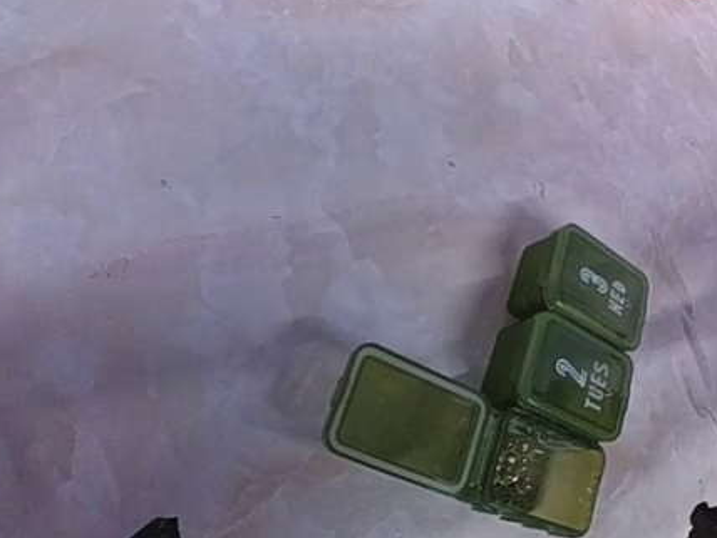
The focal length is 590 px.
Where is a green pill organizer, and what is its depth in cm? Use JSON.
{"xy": [572, 277], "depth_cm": 16.9}
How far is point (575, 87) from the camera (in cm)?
23.2
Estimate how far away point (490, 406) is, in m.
0.152
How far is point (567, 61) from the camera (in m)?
0.234
